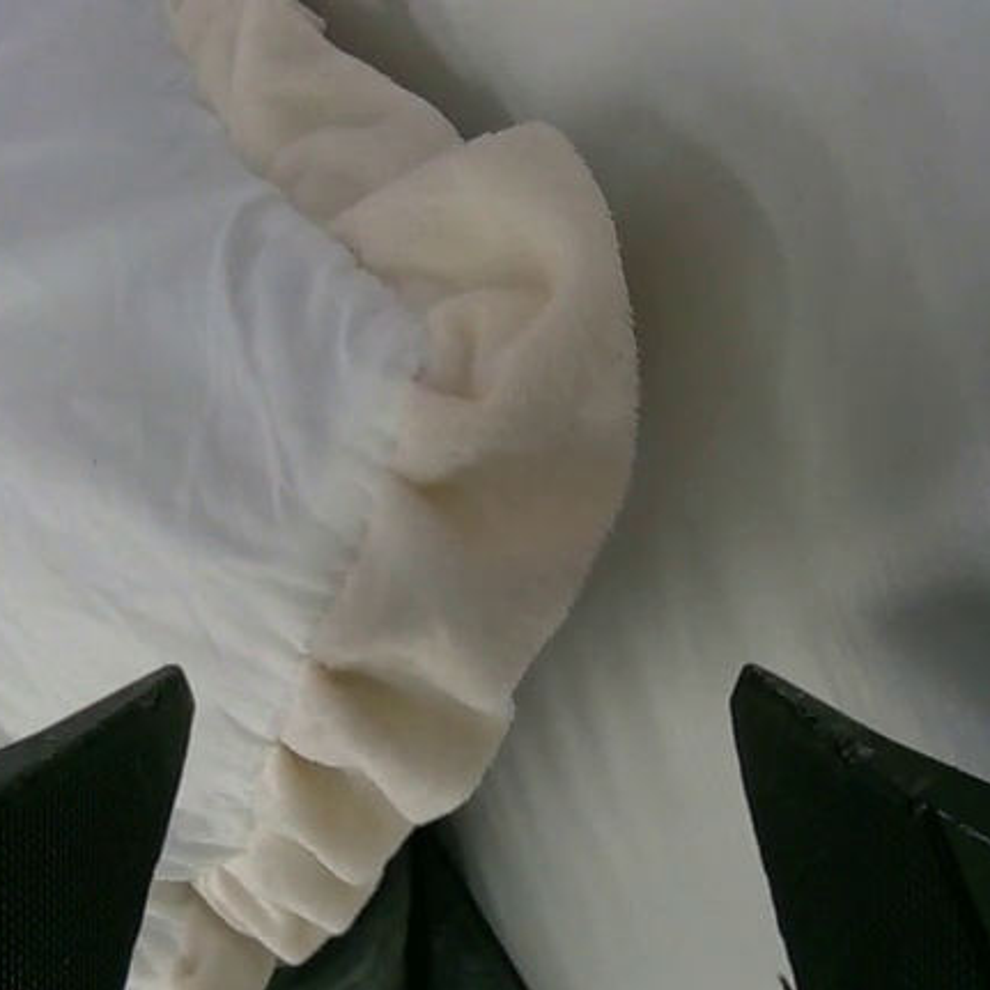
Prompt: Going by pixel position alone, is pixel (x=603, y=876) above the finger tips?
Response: no

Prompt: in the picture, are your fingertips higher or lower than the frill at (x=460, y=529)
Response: lower

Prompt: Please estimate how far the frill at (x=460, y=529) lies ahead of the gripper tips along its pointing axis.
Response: 3.9cm

